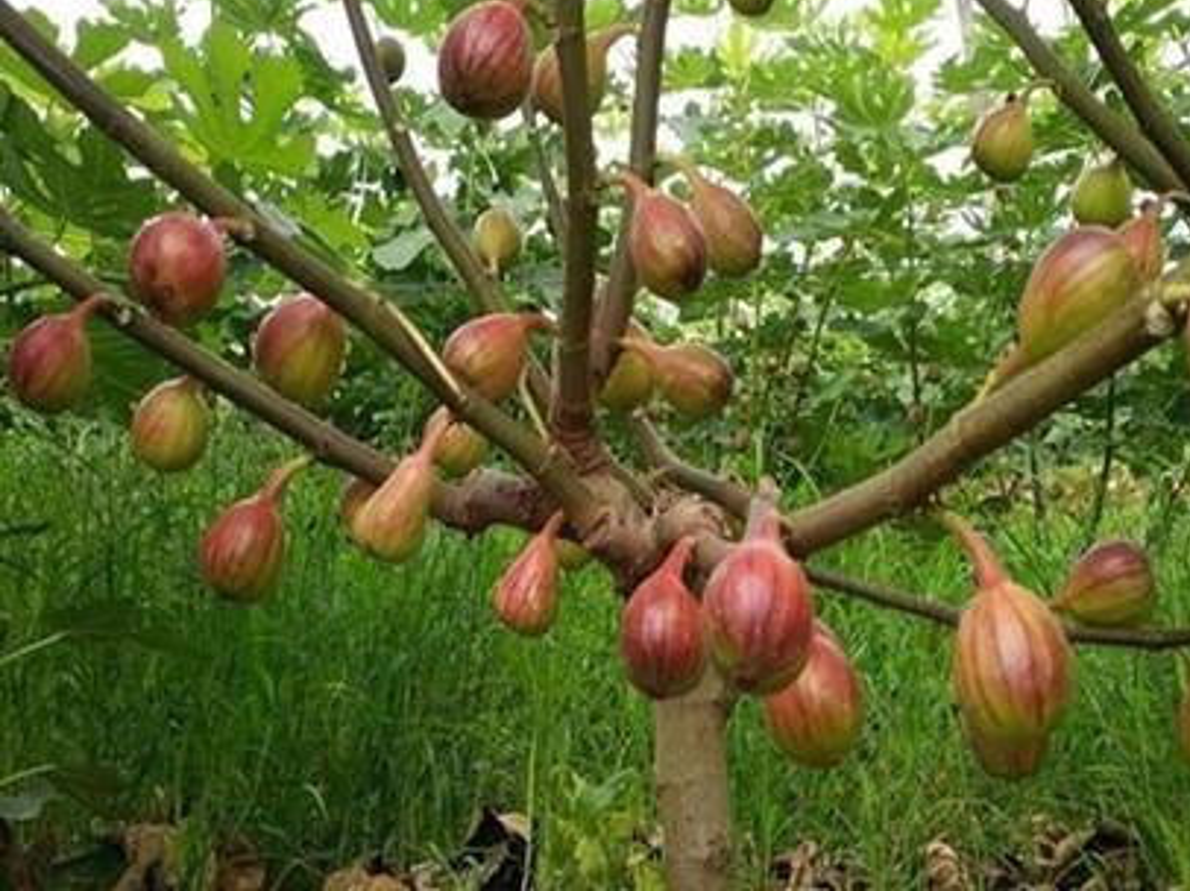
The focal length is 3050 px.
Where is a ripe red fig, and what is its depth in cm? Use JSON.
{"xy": [1009, 655], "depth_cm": 101.2}
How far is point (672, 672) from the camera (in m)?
1.07
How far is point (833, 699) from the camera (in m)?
1.10
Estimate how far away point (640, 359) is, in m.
1.28
